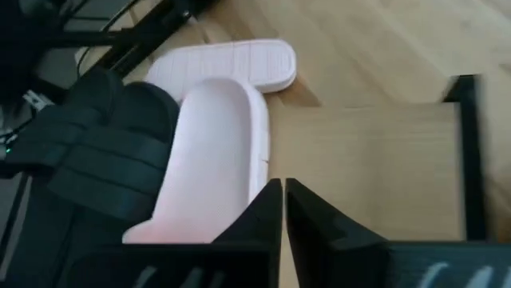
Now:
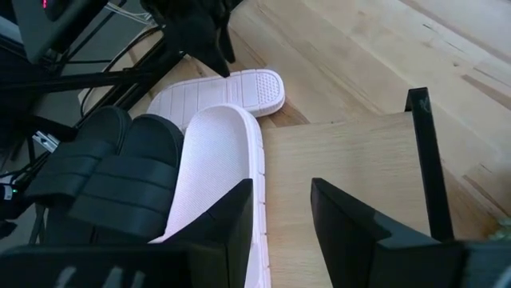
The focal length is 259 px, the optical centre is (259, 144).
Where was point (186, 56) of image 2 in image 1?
[191, 19]
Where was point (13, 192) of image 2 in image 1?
[7, 152]
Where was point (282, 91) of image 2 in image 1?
[293, 66]
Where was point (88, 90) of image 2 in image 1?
[85, 49]
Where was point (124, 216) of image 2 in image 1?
[107, 196]
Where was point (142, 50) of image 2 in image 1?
[144, 9]
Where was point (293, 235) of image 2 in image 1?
hidden
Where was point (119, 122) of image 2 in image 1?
[109, 88]
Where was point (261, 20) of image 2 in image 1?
out of view
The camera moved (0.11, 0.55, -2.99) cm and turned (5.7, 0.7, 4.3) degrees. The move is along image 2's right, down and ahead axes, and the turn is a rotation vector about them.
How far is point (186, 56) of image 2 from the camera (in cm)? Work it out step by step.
Same point in image 1: (191, 19)
Lens distortion: small
Corrected for the turn = (191, 19) rotated by (-5.7, -0.7, -4.3) degrees = (183, 54)
Parallax in x = 183 - 186 = -3 px, too small to triangulate
Depth by eye ≈ 55.7 cm
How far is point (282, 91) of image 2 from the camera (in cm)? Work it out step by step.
Same point in image 1: (293, 66)
Lens distortion: small
Corrected for the turn = (293, 66) rotated by (-5.7, -0.7, -4.3) degrees = (284, 91)
Parallax in x = 284 - 282 = 2 px, too small to triangulate
Depth by eye ≈ 40.8 cm
